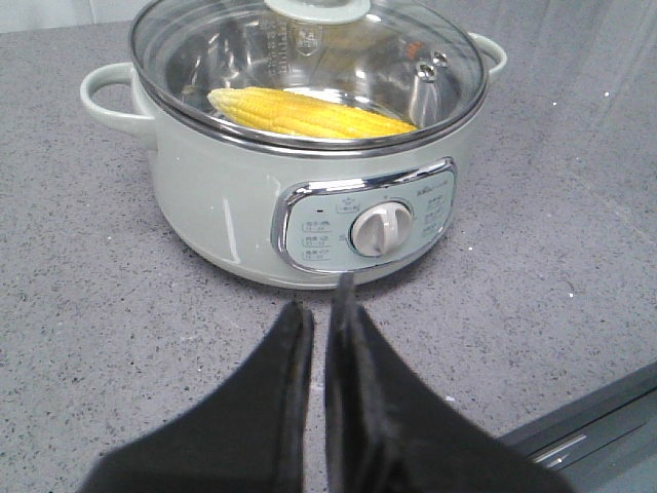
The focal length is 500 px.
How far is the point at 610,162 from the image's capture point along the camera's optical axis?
509 mm

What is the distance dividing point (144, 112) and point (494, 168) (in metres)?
0.33

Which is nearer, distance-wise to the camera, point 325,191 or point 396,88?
point 325,191

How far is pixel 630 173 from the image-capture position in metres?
0.50

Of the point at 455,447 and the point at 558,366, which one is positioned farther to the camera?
the point at 558,366

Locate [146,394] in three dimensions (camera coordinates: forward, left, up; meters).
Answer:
(0.305, 0.110, -0.103)

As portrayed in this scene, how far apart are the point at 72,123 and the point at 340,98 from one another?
0.864 feet

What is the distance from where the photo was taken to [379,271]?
0.34 metres

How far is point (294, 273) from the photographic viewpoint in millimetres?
322

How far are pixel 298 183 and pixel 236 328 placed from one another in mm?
123

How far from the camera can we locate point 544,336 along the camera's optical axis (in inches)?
14.01

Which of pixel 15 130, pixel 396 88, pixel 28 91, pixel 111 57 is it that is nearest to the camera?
pixel 396 88

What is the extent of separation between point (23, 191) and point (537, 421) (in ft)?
1.39

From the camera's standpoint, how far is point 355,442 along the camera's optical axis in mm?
80

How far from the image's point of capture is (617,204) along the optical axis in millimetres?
463

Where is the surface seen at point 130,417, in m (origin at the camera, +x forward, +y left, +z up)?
(0.295, 0.115, -0.113)

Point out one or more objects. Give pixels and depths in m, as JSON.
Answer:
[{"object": "pot", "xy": [206, 196], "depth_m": 0.306}, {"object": "yellow corn", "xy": [309, 114], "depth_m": 0.367}]

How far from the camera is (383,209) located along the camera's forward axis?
286 mm
